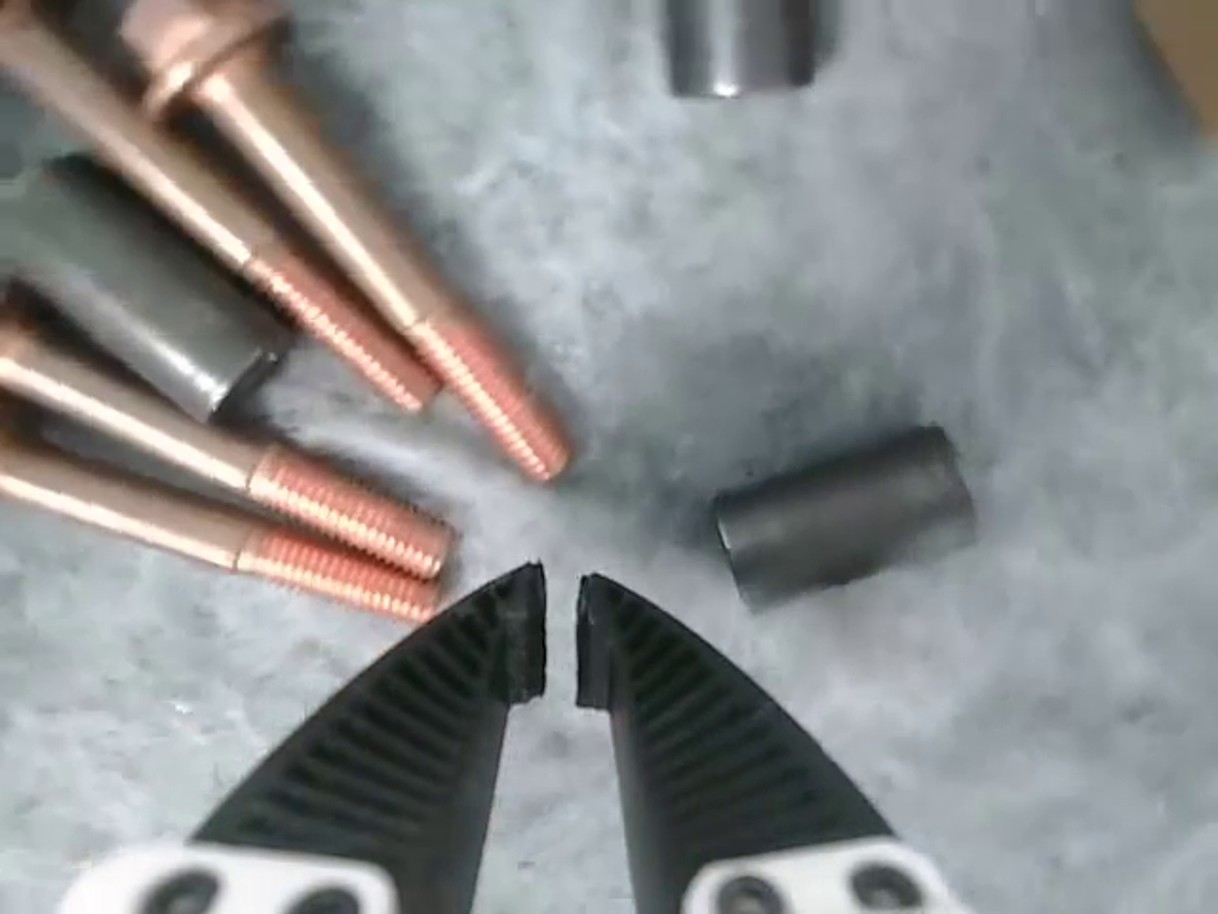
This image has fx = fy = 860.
physical length of the loose sleeve (mm): 35
the loose sleeve est. width (mm): 19
